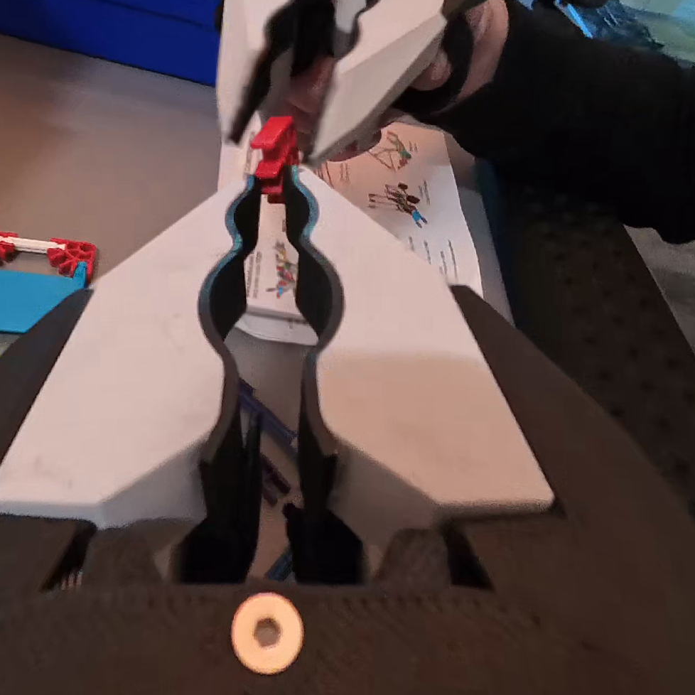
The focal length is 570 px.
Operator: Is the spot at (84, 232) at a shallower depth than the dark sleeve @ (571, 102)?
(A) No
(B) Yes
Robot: (B)
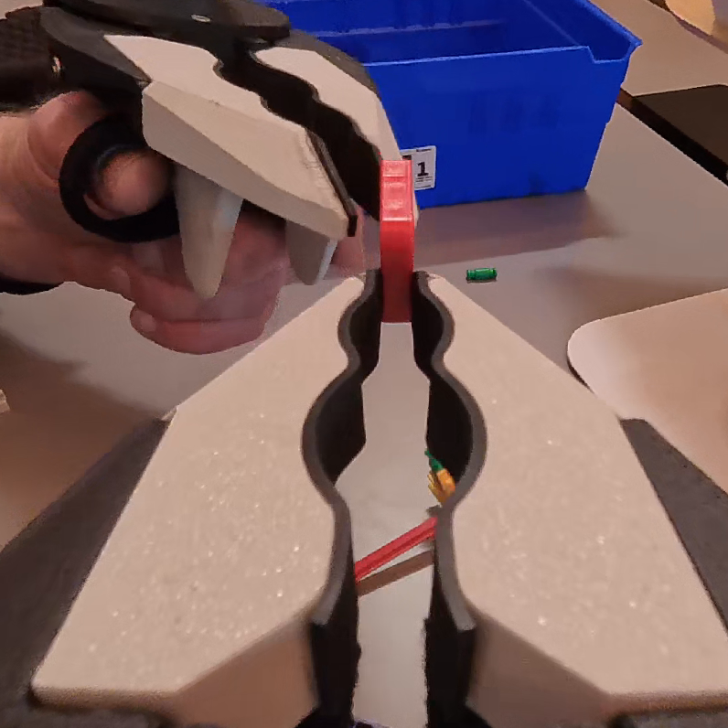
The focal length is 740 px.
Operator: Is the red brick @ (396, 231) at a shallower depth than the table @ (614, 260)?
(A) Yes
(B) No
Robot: (A)
